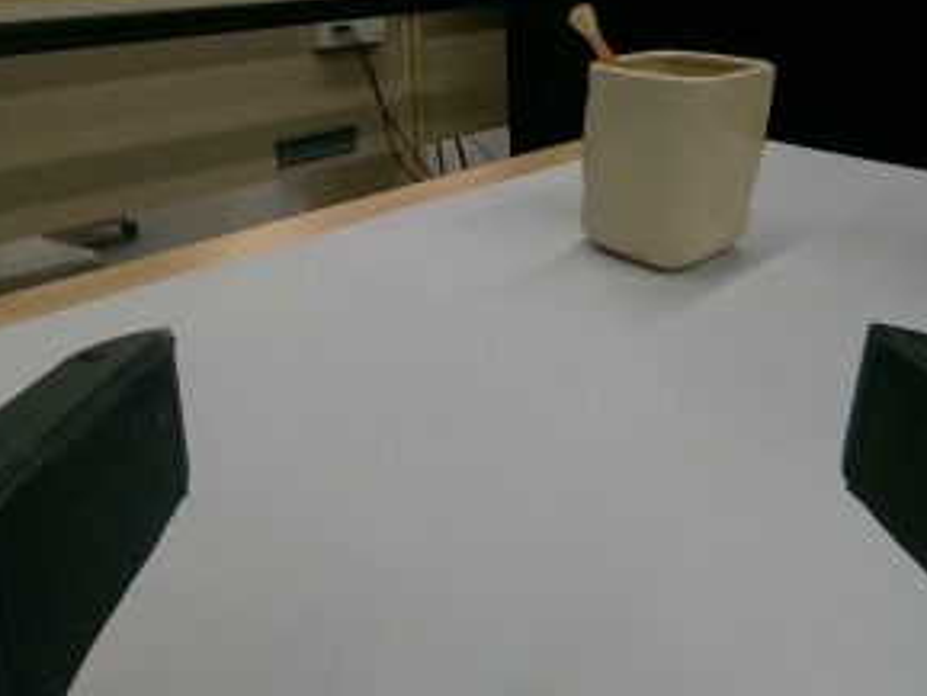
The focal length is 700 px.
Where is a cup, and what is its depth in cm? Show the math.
Pixel: (675, 158)
Edges: (585, 144), (757, 171)
Size in pixels = √((757 − 585)² + (171 − 144)²) = 174 px
Physical size ≈ 9.7 cm
Distance = focal length × physical size ÷ size in pixels = 700 × 9.7 ÷ 174 = 39.0 cm
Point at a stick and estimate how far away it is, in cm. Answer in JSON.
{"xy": [591, 30], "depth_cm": 37.2}
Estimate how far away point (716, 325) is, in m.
0.342
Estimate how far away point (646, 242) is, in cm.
39.1
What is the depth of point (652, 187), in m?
0.376
